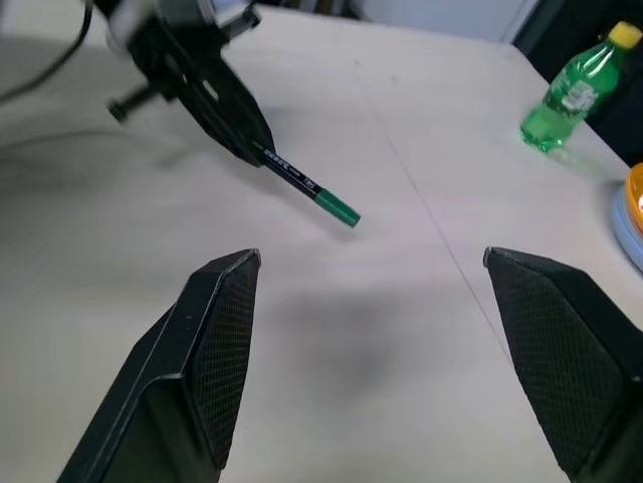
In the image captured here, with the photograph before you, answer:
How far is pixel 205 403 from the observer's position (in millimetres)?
64

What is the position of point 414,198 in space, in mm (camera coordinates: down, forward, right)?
(-44, 413, 102)

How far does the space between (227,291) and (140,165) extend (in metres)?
0.288

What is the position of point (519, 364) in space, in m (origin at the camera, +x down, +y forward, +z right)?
(0.027, 0.084, 0.044)

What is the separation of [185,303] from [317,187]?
0.236m

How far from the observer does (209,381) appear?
66 mm

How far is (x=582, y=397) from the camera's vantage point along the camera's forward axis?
0.211 ft

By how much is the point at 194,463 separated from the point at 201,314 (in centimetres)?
2.4

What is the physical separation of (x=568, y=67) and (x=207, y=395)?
590 mm

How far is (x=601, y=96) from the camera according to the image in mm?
473

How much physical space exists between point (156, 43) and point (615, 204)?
52.0cm

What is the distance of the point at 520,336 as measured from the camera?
0.276 ft

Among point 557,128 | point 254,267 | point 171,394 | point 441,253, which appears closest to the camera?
point 171,394

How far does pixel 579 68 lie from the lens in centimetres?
47.6

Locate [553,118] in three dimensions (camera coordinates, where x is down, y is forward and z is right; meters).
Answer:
(-0.165, 0.527, 0.318)

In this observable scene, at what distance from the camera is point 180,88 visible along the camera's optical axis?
0.269 metres

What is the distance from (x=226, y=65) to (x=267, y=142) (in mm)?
58

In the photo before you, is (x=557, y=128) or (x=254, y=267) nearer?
(x=254, y=267)

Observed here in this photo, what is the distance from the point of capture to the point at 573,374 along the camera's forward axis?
0.066 meters

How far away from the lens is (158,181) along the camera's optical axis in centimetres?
31.9

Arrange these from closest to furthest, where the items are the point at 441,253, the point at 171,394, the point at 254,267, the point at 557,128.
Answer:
1. the point at 171,394
2. the point at 254,267
3. the point at 441,253
4. the point at 557,128

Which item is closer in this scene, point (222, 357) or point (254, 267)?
point (222, 357)

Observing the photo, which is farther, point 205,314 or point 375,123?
point 375,123
